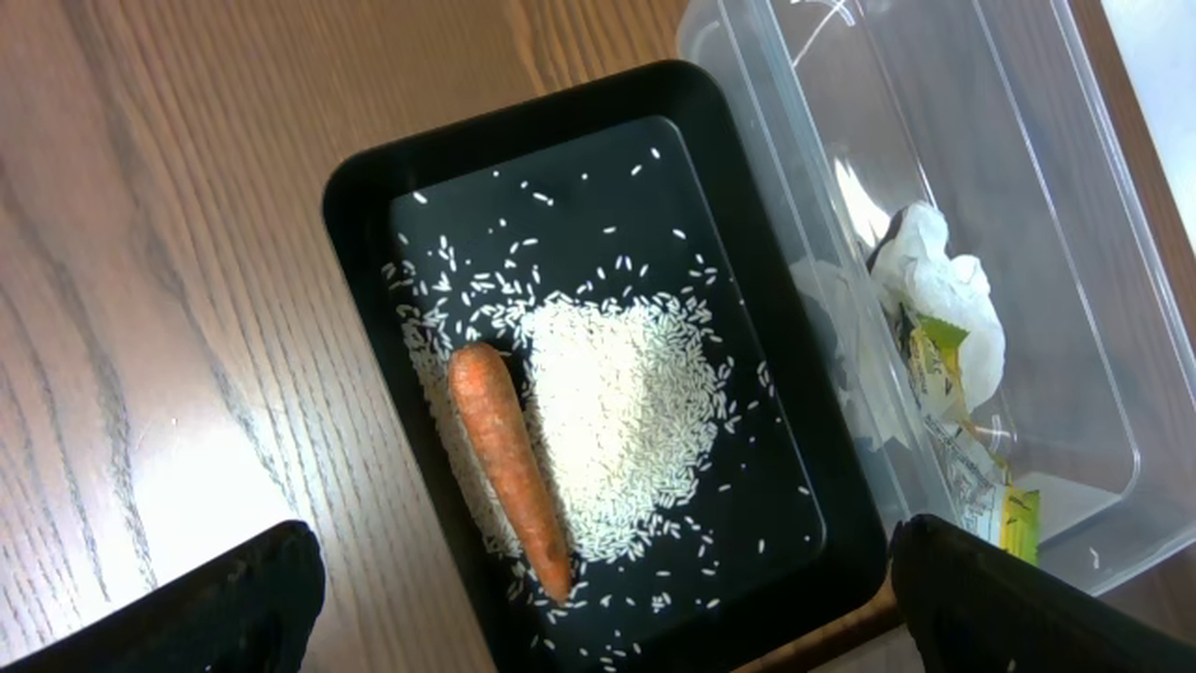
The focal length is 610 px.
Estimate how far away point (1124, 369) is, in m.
0.274
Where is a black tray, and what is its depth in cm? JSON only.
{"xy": [591, 129], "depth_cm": 30.5}
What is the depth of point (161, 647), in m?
0.063
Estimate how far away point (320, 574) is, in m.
0.098
